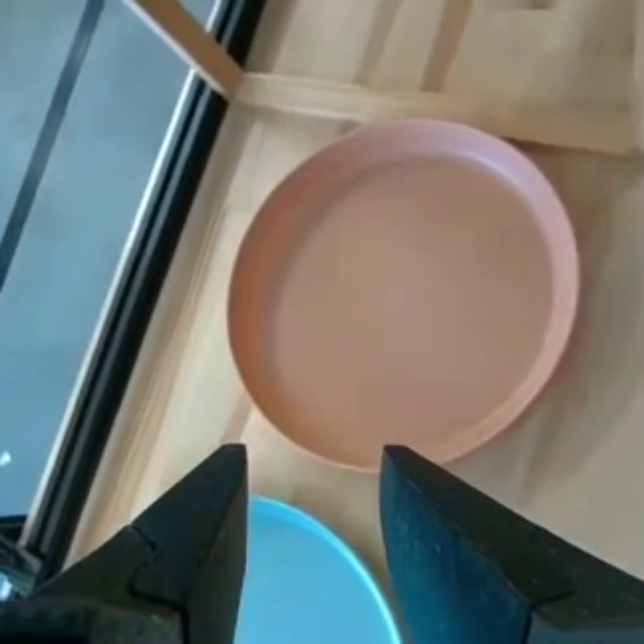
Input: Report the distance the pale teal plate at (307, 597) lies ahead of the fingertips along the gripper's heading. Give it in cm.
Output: 18.2cm in the pointing direction.
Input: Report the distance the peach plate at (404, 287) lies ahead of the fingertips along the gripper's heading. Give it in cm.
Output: 24.4cm in the pointing direction.
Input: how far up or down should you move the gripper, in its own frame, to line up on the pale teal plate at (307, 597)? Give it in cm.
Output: You'd move 17.8cm down.
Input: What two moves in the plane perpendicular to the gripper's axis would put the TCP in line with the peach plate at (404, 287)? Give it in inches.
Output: Shift 2.6in to the right and 1.0in down.
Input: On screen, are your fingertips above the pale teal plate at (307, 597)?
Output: Yes.
